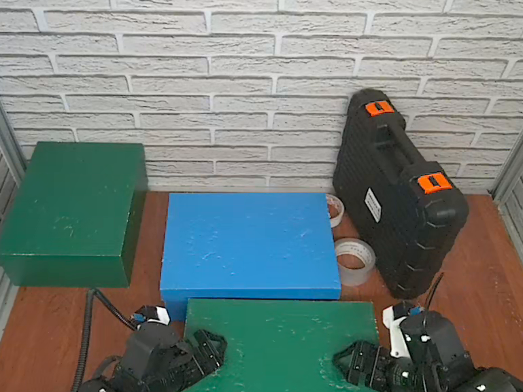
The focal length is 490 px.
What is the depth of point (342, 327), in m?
0.871
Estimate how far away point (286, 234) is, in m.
0.997
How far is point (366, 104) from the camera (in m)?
1.004
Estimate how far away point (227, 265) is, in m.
0.944
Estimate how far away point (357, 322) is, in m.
0.869
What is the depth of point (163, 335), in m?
0.674
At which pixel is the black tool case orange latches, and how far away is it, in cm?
(375, 157), 98.4 cm
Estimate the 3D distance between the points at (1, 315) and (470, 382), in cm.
89.3
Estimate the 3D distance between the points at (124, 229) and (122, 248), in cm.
4.9
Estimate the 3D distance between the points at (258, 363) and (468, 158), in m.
0.767
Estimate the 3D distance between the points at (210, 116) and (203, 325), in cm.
50.5
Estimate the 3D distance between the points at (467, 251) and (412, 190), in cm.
35.5
